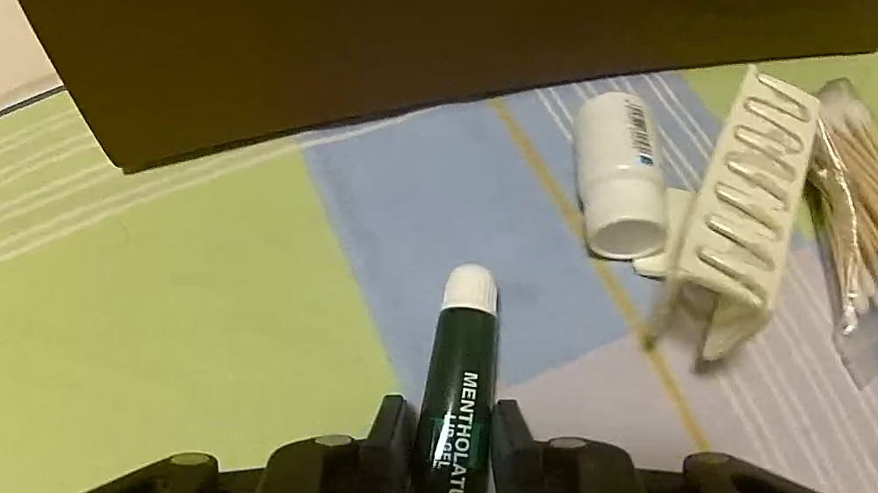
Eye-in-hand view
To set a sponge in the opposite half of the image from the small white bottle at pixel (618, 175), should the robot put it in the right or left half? Left.
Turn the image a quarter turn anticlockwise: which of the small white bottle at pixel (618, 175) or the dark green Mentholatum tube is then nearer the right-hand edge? The dark green Mentholatum tube.
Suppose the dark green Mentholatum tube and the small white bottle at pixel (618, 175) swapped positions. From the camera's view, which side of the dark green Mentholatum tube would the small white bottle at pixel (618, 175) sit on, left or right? Left.
